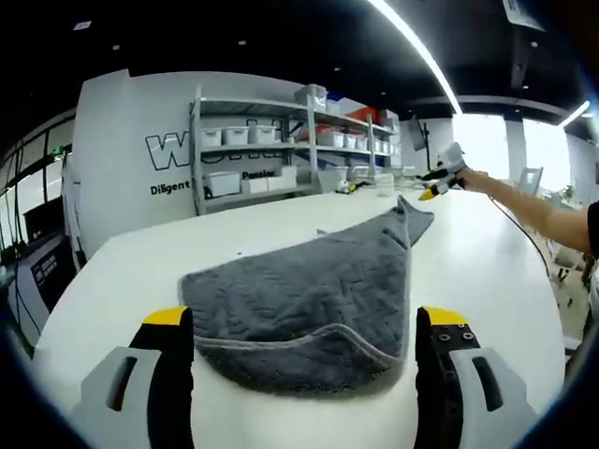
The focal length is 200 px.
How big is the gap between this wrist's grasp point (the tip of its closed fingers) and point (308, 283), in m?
0.15

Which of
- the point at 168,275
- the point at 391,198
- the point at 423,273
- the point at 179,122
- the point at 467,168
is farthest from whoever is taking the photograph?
the point at 179,122

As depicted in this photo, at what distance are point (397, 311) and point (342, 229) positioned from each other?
34.4cm

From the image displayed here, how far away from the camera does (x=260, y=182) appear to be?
7.541 feet

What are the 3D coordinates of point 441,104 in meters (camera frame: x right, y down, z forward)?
(3.572, -3.111, 3.504)

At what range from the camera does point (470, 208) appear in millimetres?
695

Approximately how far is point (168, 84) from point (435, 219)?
3124 mm

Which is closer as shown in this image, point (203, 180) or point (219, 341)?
point (219, 341)

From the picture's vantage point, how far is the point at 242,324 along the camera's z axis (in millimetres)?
192

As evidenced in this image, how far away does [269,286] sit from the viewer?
26.7cm

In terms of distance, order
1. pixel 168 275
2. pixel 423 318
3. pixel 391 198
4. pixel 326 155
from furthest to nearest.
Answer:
pixel 326 155 → pixel 391 198 → pixel 168 275 → pixel 423 318

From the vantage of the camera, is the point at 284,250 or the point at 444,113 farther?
the point at 444,113

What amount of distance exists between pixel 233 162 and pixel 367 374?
9.284 feet

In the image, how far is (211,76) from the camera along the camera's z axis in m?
2.04

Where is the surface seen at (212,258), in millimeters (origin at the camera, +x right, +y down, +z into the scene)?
(-191, 72, 385)

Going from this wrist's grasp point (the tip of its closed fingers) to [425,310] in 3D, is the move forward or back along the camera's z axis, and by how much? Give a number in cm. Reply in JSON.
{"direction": "back", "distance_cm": 3.5}

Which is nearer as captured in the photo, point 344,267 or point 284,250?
point 344,267

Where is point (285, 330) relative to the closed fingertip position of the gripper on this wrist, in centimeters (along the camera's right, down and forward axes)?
(-1.5, 5.4, 5.1)

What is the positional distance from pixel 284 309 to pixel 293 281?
0.07 m

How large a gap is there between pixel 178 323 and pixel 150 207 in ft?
8.54

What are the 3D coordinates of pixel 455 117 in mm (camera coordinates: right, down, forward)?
(4244, -2988, 3713)

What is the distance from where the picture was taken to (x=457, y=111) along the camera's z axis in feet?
11.45

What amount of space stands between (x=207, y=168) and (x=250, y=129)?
2.523ft

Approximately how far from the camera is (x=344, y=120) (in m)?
3.06

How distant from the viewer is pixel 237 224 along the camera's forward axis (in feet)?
2.16

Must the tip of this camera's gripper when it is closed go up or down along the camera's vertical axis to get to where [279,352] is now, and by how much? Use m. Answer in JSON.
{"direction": "down", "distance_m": 0.067}

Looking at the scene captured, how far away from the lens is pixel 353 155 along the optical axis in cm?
406.0
